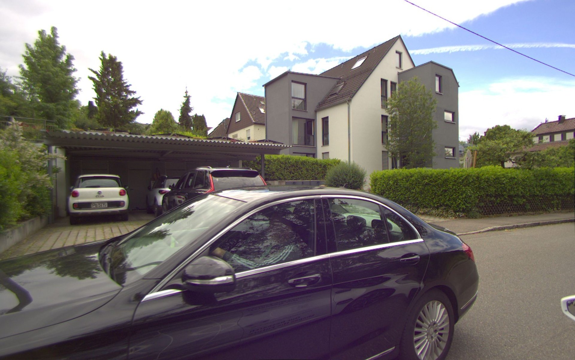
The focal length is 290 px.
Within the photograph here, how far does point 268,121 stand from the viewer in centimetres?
2673

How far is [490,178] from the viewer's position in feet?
41.2

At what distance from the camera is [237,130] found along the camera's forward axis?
133 ft

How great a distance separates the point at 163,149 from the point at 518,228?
47.8 ft

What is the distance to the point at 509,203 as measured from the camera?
13.3 metres

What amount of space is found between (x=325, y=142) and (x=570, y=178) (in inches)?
648

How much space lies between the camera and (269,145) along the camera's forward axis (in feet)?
48.0

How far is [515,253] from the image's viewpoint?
247 inches

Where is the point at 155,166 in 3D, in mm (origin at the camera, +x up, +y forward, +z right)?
(831, 15868, -7229)

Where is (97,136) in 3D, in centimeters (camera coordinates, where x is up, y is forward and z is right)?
(162, 1087, -709)

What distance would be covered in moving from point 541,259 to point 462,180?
613 centimetres

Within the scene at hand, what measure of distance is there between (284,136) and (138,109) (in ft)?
51.1

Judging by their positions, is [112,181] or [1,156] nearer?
[1,156]

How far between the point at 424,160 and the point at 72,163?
20984 millimetres

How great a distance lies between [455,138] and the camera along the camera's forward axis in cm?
2531

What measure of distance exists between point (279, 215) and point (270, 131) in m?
24.8

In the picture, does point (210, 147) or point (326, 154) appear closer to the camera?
point (210, 147)

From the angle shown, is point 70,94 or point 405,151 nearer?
point 70,94

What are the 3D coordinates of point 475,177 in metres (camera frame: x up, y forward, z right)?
(0.18, 11.99, 7.54)

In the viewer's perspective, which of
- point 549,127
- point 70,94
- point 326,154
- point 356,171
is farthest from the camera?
point 549,127

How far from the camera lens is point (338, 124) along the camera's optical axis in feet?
77.1

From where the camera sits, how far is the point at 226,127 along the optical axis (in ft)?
142

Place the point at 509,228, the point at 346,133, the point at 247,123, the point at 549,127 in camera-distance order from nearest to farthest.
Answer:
1. the point at 509,228
2. the point at 346,133
3. the point at 247,123
4. the point at 549,127
